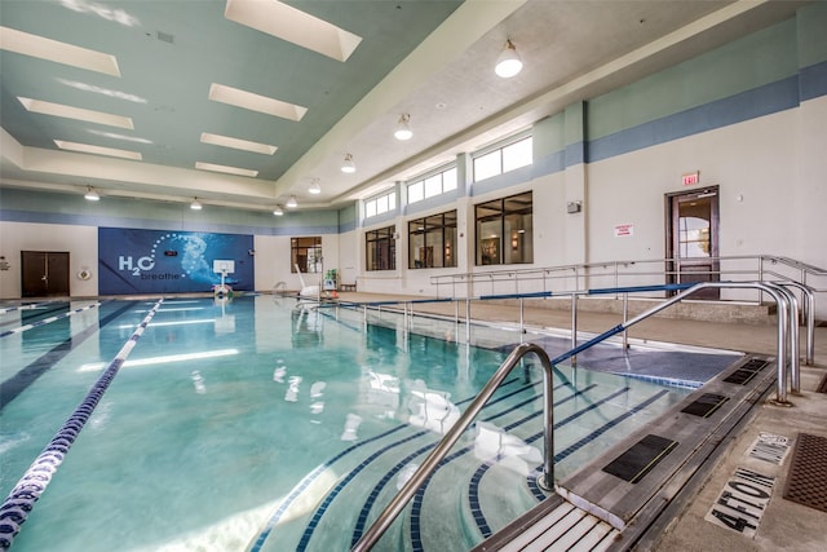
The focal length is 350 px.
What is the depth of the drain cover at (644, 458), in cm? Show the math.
Opposite edges: (602, 470), (677, 442)
Actual span: about 32.2 cm
Apparent span = sqrt((677 - 602)^2 + (470 - 442)^2) = 80 px
Depth = focal length * actual span / apparent span = 350 * 32.2 / 80 = 140.9 cm
